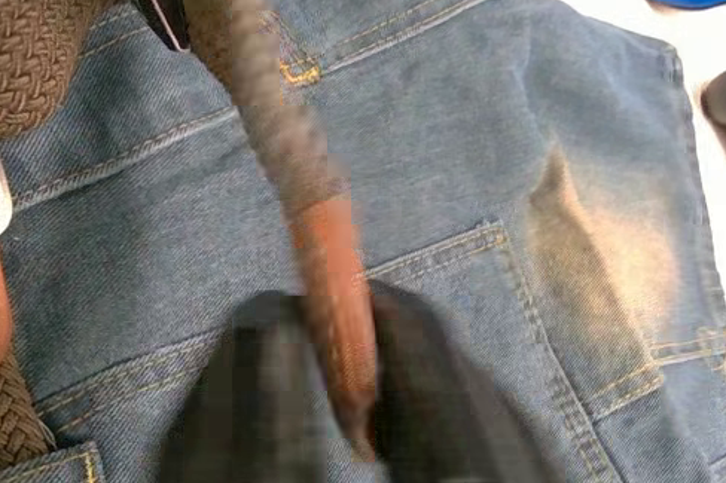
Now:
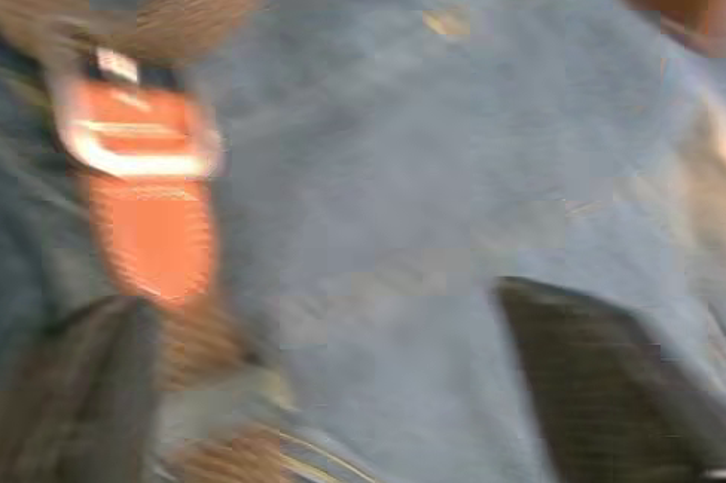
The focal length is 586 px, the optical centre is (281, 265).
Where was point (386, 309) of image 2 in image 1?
hidden
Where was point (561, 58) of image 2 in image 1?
[418, 108]
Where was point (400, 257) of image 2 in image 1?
hidden
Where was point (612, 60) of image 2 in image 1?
[469, 111]
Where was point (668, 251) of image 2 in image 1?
[518, 300]
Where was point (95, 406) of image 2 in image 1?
on the gripper
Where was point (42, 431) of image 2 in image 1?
on the gripper
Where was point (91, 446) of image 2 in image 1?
on the gripper
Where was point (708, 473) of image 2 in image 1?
on the gripper
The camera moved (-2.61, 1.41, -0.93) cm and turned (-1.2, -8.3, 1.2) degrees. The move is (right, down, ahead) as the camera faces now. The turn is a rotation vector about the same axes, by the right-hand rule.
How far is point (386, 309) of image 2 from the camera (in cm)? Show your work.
In image 1: hidden, so can't triangulate
Estimated depth: about 19.2 cm
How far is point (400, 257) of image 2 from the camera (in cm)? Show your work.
In image 1: hidden, so can't triangulate
Estimated depth: about 19.8 cm
